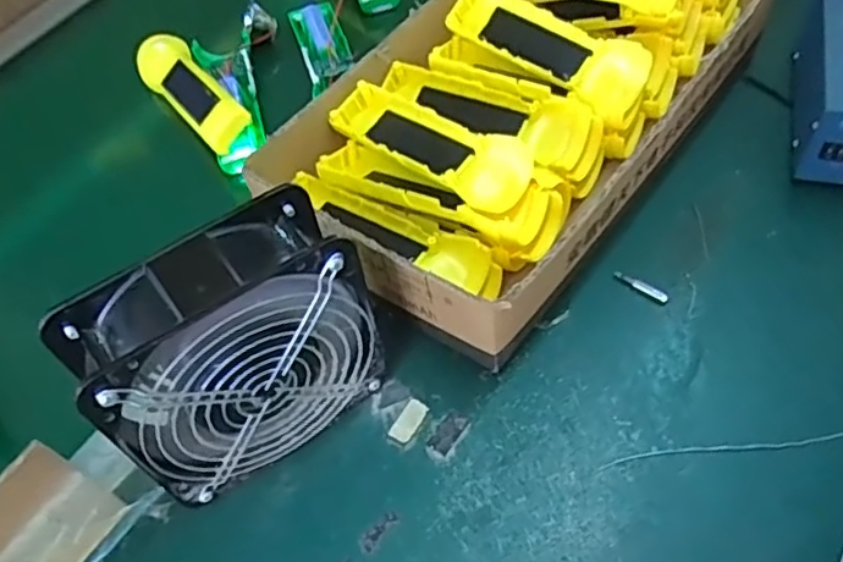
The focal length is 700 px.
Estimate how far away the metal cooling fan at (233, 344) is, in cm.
39.6
